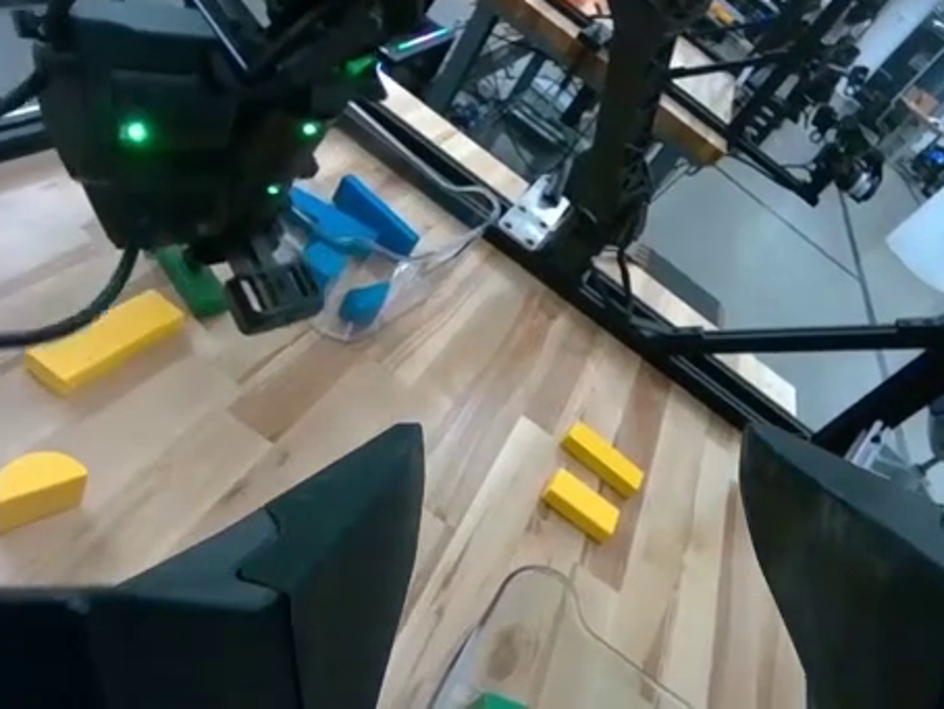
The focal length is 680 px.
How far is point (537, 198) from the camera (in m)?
0.82
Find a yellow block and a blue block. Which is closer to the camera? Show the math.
Yellow block: pixel (69, 362), depth ~ 37.5 cm
Blue block: pixel (360, 202), depth ~ 60.6 cm
Compare the depths: 37.5 < 60.6
Closer: yellow block
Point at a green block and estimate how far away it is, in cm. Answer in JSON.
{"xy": [198, 285], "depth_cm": 46.4}
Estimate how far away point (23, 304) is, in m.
0.40
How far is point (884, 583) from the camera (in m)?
0.07
